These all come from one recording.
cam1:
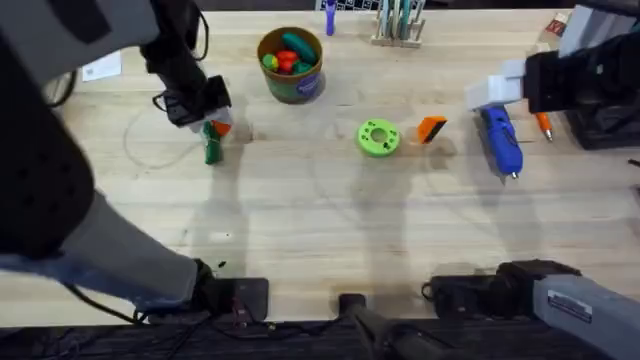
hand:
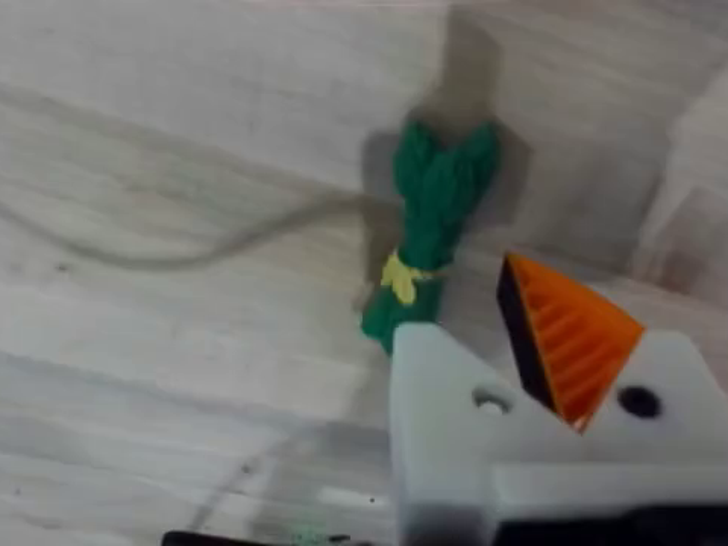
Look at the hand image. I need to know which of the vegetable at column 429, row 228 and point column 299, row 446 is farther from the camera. The farther one is point column 299, row 446.
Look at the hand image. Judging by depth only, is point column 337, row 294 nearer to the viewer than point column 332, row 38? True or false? false
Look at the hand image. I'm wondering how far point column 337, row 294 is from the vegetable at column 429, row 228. Somewhere around 1.9 in.
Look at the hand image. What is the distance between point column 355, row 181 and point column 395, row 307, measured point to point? Just about 2.1 in.
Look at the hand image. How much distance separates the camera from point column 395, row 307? Somewhere near 8.7 in.
